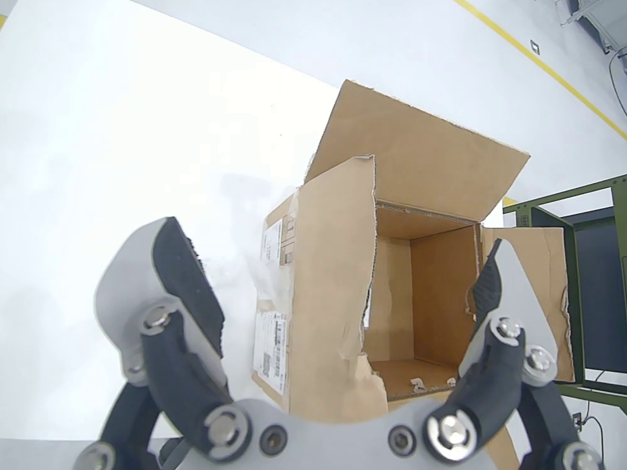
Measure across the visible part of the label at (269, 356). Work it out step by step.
Real size ≈ 8.2 cm
Opposite edges: (269, 384), (271, 311)
Apparent size = √((271 - 269)² + (384 - 311)²) = 73 px
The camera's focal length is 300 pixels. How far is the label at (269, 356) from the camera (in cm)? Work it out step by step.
Depth = focal length · real size / apparent size = 300 · 8.2 / 73 = 33.7 cm
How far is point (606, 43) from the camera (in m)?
3.57
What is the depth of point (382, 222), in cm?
47.3
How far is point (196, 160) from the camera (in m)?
0.44
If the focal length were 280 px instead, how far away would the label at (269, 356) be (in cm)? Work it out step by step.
Depth = focal length · real size / apparent size = 280 · 8.2 / 73 = 31.5 cm
